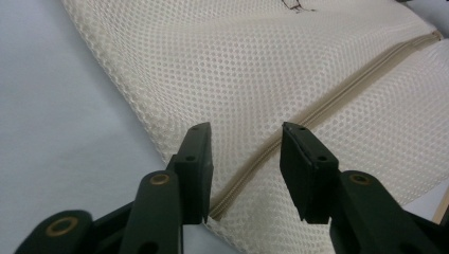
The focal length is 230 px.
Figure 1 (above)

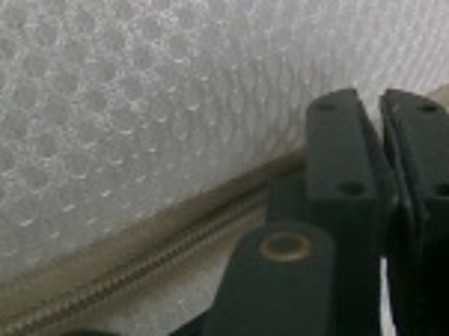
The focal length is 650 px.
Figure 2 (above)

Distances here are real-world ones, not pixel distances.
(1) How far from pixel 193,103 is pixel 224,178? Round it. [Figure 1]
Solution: ~5 centimetres
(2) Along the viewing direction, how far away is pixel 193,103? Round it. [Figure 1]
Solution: 15 centimetres.
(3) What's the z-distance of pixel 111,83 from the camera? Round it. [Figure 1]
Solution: It's about 14 centimetres away.
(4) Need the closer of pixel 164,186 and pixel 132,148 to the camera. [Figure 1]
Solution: Pixel 164,186 is the nearer one.
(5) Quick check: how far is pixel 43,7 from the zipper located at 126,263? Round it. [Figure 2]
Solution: Just about 5 centimetres.
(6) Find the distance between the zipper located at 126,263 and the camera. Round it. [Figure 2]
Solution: It's roughly 12 centimetres from the lens.
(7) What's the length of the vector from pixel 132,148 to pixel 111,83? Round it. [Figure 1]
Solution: Roughly 4 centimetres.
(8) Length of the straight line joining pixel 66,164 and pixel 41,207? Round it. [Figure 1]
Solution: My estimate is 2 centimetres.
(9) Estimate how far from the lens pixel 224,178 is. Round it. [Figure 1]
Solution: About 13 centimetres.
